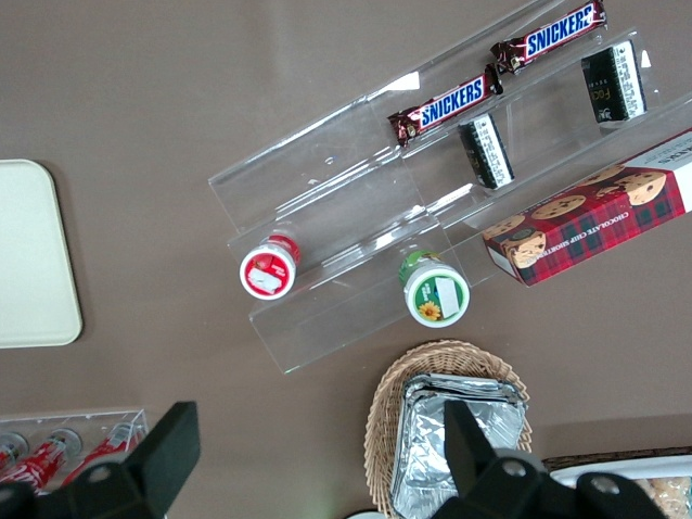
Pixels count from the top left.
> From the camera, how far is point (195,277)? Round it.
Approximately 59 centimetres.
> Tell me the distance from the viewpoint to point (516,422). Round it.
55 centimetres from the camera.
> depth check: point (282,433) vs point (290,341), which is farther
My answer is point (282,433).
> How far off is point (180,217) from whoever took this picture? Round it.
Point (180,217) sits about 57 centimetres away.
